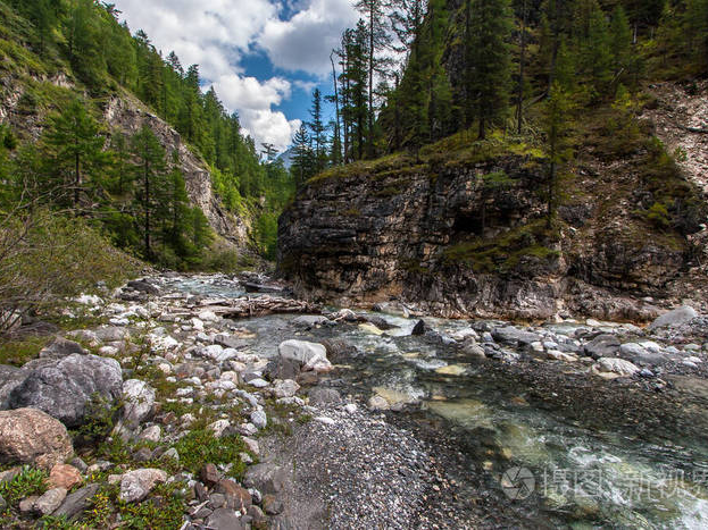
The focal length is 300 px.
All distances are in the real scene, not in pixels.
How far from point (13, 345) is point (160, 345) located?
9.87 feet

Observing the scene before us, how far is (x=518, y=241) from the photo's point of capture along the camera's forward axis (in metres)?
17.9

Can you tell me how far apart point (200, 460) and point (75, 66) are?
6322 centimetres

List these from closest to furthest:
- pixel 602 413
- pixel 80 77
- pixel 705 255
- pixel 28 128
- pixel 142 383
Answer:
pixel 142 383 → pixel 602 413 → pixel 705 255 → pixel 28 128 → pixel 80 77

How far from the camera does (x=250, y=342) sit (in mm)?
11369

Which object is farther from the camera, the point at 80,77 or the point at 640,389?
the point at 80,77

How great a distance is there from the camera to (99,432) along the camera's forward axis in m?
3.95

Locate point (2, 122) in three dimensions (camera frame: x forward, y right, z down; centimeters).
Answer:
(2808, -3319, -1355)

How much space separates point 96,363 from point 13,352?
2.90m

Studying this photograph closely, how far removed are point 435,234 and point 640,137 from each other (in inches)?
590

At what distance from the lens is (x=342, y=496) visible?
4120 mm

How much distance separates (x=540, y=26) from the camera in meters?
37.1

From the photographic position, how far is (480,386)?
8230 millimetres

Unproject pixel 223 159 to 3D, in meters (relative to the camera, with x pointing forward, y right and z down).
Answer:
(66.66, -29.36, -23.79)

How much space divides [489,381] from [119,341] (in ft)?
34.3

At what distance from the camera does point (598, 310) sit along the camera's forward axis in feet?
50.8

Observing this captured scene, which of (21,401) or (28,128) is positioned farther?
(28,128)

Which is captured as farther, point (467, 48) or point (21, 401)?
point (467, 48)

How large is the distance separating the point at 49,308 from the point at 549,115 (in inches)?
988

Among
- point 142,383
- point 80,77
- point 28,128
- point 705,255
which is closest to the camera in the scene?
point 142,383

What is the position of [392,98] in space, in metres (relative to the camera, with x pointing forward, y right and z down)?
(30.04, 3.91, -16.95)

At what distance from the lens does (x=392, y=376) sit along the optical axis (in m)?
8.81

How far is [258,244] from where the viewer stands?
6319cm
